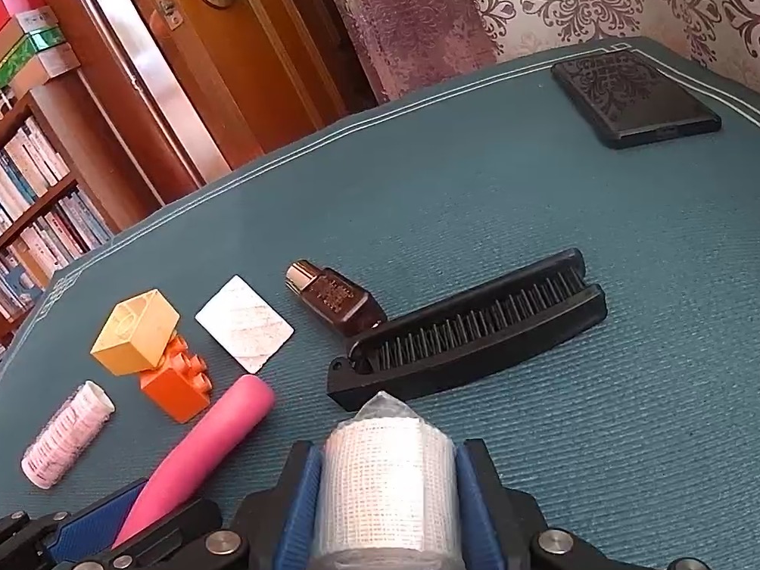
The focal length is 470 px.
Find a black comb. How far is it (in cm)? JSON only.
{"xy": [503, 322], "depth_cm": 14.9}
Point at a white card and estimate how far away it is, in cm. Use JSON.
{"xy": [238, 319], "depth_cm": 21.1}
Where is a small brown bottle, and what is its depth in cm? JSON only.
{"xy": [325, 291], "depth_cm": 19.4}
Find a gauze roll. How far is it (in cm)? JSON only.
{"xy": [384, 548], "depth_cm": 8.9}
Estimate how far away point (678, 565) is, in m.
0.064
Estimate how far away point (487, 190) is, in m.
0.237
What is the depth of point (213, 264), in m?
0.316
